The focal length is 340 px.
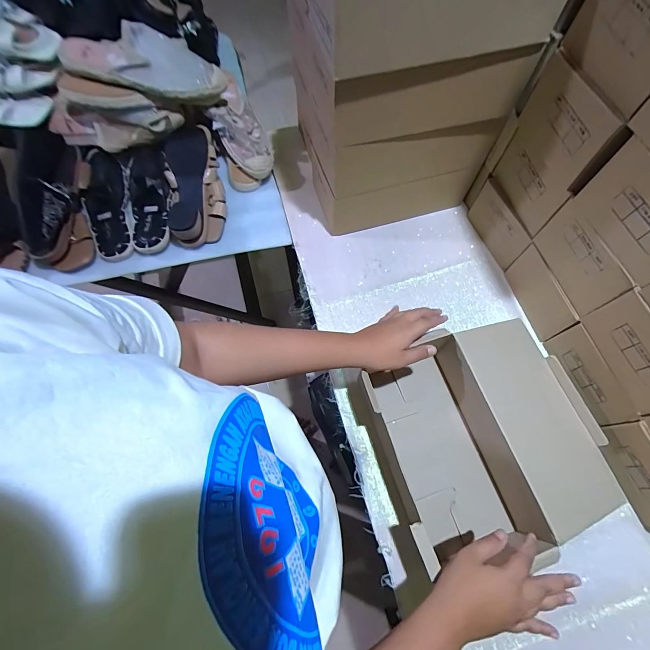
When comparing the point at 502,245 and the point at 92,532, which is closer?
the point at 92,532

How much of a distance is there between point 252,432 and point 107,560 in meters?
0.110

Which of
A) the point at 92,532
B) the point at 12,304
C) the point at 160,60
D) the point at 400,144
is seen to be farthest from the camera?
the point at 160,60

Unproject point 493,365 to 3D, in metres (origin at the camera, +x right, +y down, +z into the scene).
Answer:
(0.245, 0.059, 0.501)

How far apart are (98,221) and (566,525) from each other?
86.5 centimetres

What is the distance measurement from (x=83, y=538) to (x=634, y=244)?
1.796ft

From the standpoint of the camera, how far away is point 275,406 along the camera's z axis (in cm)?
36.7

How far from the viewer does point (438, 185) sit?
0.621m

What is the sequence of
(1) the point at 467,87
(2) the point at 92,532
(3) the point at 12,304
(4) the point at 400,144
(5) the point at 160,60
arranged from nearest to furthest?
1. (2) the point at 92,532
2. (3) the point at 12,304
3. (1) the point at 467,87
4. (4) the point at 400,144
5. (5) the point at 160,60

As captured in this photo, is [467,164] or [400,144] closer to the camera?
[400,144]

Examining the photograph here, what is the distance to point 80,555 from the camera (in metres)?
0.138

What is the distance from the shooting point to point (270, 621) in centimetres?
18.1

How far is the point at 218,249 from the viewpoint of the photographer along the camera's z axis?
26.03 inches

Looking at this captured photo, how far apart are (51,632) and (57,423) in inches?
3.06

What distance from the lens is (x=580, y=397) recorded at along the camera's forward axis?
484 millimetres

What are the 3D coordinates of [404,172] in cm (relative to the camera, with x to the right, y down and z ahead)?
(13.0, -25.1, 56.4)

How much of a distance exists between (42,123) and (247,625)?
0.842 meters

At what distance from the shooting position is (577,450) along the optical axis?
469 millimetres

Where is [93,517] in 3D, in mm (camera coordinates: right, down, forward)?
(-98, 81, 145)

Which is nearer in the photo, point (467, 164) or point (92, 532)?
point (92, 532)

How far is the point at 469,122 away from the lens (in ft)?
1.652

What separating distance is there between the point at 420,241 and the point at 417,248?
17 millimetres

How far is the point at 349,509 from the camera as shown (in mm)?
1149
